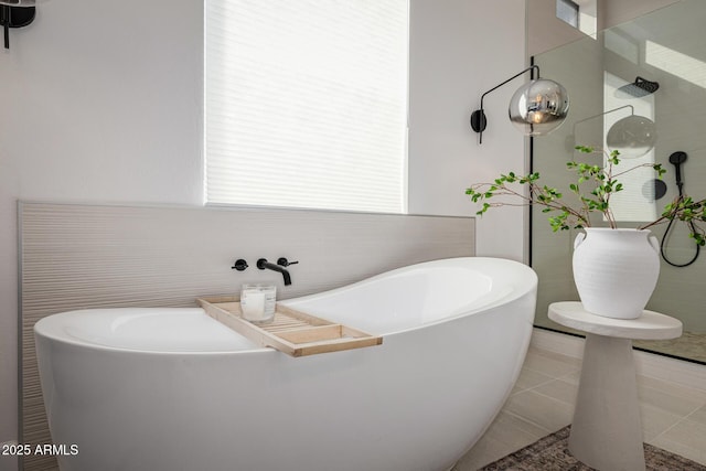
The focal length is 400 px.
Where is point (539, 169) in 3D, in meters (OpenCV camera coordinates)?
(1.33, -0.47, 2.86)

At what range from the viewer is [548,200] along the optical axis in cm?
162

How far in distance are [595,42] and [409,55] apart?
1.39 m

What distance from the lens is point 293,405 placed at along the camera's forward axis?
85 centimetres

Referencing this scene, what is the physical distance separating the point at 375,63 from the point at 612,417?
6.14 feet

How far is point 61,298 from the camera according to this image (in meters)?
1.36

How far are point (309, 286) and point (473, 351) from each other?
0.98 m

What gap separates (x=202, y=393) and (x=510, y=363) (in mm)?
864

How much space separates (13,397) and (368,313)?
128cm

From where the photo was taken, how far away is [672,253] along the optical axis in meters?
2.27

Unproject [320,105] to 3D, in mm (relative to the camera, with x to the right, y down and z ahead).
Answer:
(-159, -638, 1962)

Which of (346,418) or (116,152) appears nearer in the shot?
(346,418)

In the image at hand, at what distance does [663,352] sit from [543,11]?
246 centimetres

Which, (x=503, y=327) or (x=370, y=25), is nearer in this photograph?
(x=503, y=327)

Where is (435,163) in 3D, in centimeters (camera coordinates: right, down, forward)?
(49, -42, 237)

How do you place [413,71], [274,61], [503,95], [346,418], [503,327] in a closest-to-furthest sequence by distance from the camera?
[346,418] < [503,327] < [274,61] < [413,71] < [503,95]

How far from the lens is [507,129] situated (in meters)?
2.75

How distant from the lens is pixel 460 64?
2488 millimetres

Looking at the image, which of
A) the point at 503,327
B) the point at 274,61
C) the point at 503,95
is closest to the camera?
the point at 503,327

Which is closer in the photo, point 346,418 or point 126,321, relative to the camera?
point 346,418

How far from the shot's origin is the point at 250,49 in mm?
1775

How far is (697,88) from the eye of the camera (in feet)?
7.29

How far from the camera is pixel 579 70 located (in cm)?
274
